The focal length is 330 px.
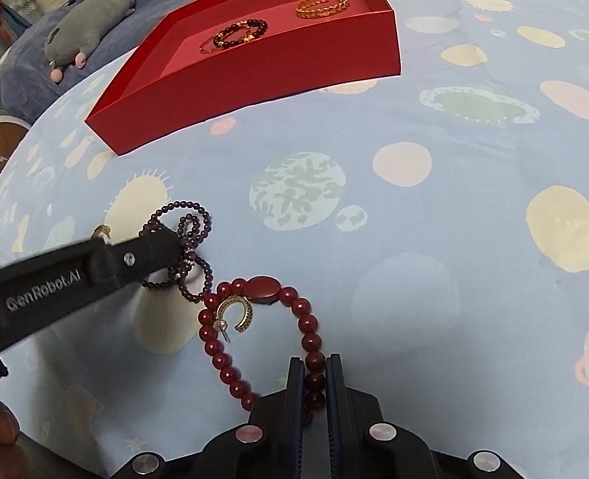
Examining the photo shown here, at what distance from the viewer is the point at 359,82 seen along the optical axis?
0.208 metres

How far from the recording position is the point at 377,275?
135mm

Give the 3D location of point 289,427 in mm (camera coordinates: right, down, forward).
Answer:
(-2, 49, 78)

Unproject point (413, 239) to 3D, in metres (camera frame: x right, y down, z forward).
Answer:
(0.051, -0.001, 0.138)

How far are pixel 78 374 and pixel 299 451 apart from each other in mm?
160

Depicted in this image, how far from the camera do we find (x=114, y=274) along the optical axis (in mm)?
128

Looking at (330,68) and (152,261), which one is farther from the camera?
(330,68)

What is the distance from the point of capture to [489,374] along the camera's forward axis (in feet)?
0.327

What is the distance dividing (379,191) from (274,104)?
0.111m

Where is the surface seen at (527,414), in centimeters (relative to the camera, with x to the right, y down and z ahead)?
(8.4, 6.0, 8.6)

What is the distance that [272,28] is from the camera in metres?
0.312

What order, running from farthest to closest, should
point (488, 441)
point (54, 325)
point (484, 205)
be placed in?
point (54, 325), point (484, 205), point (488, 441)

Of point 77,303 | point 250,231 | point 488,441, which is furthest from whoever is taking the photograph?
point 250,231

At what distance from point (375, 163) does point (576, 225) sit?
10.6 cm

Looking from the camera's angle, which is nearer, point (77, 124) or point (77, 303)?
point (77, 303)

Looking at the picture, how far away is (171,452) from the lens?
0.120 m

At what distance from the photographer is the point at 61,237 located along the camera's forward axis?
23.8 cm

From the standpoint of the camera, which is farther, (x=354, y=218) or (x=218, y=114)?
(x=218, y=114)

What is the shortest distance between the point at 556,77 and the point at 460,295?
19.7 centimetres

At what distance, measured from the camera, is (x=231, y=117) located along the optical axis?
0.229 m

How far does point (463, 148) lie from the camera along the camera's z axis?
15.5cm

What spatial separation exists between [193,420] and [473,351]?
0.392ft

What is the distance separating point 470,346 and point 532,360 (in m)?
0.027
